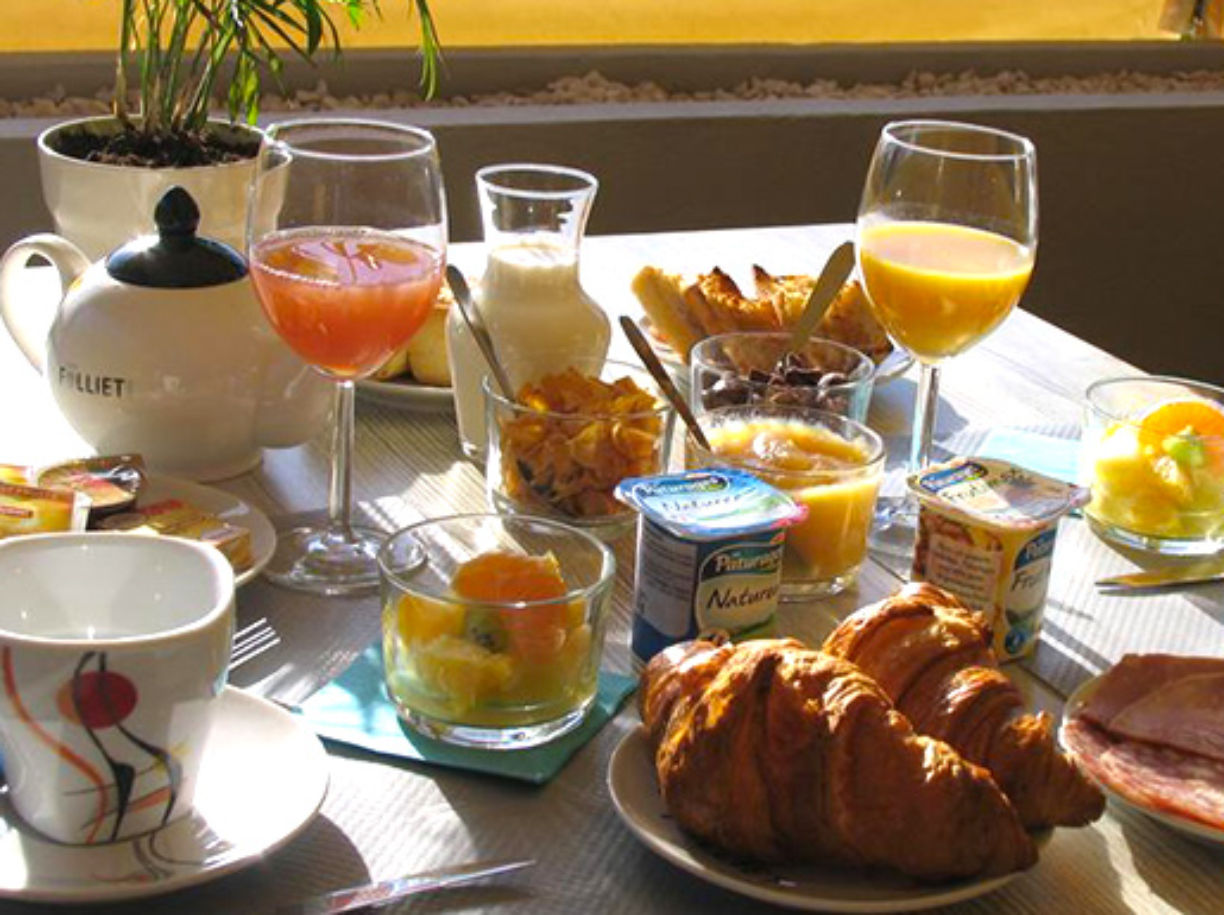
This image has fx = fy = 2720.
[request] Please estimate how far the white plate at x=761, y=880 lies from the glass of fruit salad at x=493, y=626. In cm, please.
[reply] 14.5 centimeters
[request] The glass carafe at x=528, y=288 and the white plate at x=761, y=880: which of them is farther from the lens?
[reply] the glass carafe
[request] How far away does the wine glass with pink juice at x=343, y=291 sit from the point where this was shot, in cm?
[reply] 112.0 centimeters
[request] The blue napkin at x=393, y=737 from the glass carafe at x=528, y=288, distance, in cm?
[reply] 33.1 centimeters
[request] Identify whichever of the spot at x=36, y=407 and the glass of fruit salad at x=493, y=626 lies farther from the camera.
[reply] the spot at x=36, y=407
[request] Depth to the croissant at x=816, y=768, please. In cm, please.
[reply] 90.4 centimeters
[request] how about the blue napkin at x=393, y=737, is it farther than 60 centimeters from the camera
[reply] yep
